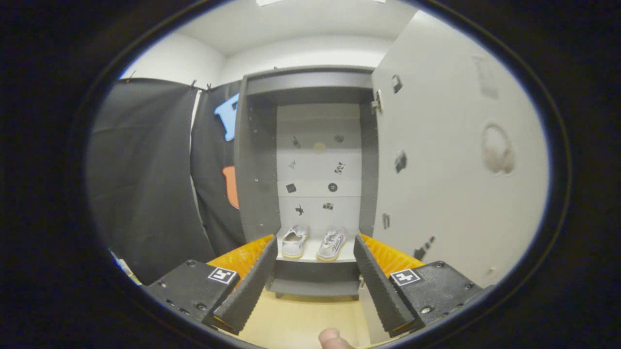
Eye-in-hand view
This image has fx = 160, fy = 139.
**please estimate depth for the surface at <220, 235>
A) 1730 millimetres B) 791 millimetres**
B

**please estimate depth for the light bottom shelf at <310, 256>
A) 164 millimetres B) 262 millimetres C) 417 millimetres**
C

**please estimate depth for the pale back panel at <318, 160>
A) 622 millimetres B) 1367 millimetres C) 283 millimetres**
A

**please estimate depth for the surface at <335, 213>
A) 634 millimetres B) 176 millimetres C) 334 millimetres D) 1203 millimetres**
A

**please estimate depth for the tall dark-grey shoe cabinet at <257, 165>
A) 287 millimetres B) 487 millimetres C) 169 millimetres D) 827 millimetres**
B

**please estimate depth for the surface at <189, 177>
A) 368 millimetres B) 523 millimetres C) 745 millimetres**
C

